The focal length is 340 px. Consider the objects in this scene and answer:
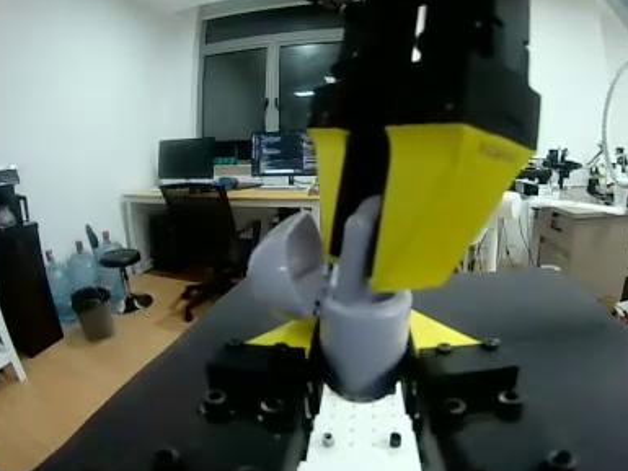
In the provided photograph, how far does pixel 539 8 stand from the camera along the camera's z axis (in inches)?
77.68

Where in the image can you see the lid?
(284, 264)

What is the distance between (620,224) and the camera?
41.78 inches

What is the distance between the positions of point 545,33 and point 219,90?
3.122 metres

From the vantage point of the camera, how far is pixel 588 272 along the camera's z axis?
1.155 meters

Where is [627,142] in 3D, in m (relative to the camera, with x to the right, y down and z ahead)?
(2.708, -0.703, 1.976)

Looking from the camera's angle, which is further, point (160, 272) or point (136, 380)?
point (160, 272)

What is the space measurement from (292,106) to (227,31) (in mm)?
1102

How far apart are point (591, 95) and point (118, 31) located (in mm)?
4078

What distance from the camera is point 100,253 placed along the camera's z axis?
6.744 ft

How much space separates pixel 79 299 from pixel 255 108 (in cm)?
229.0

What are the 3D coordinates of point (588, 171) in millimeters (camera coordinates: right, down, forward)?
(1993, -397, 1896)

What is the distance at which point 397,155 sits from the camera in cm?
6.0

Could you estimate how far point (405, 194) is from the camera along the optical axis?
5.9 centimetres

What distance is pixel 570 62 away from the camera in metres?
2.024

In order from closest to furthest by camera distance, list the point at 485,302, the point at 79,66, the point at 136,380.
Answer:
the point at 136,380, the point at 485,302, the point at 79,66

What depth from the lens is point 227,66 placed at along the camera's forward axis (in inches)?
119.86

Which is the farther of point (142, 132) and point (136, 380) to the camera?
point (142, 132)
